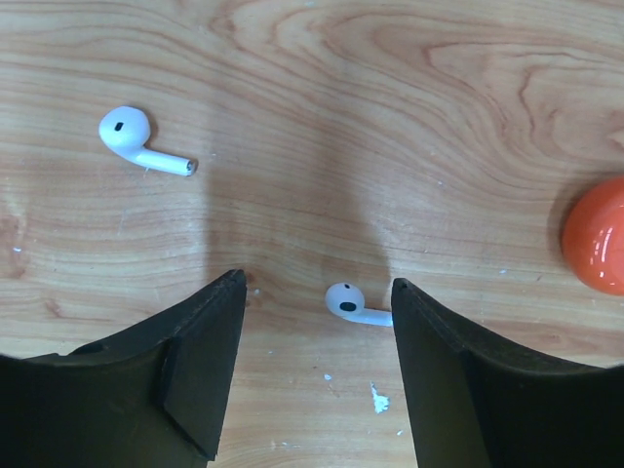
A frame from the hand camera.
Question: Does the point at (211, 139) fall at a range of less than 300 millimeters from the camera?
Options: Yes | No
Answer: Yes

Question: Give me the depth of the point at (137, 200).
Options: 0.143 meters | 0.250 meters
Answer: 0.143 meters

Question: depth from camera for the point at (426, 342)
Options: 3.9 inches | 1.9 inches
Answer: 3.9 inches

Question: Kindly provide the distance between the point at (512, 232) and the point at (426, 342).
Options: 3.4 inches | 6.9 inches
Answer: 3.4 inches

